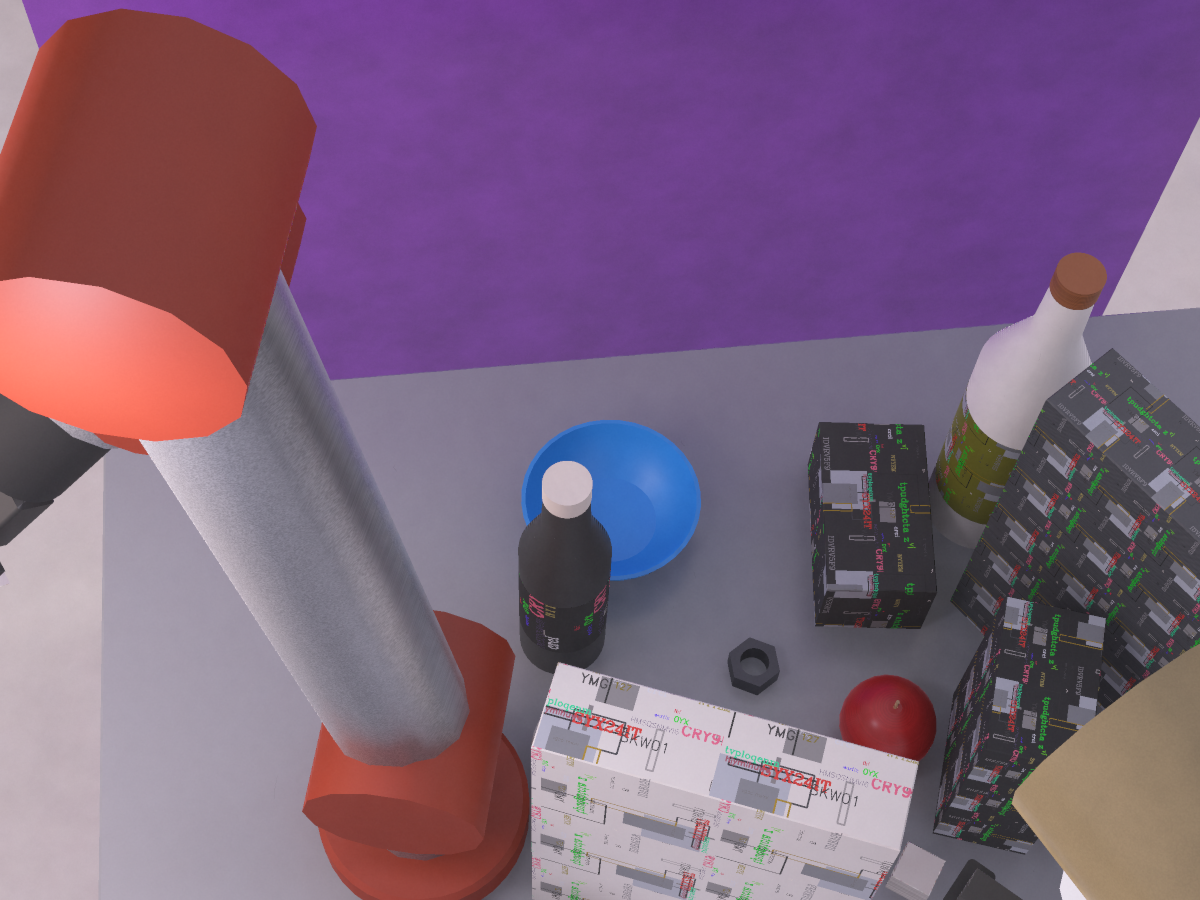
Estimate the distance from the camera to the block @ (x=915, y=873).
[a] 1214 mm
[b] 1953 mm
a
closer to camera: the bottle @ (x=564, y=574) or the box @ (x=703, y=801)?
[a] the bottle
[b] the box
b
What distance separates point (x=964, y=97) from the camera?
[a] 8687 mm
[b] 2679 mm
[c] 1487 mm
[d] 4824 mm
c
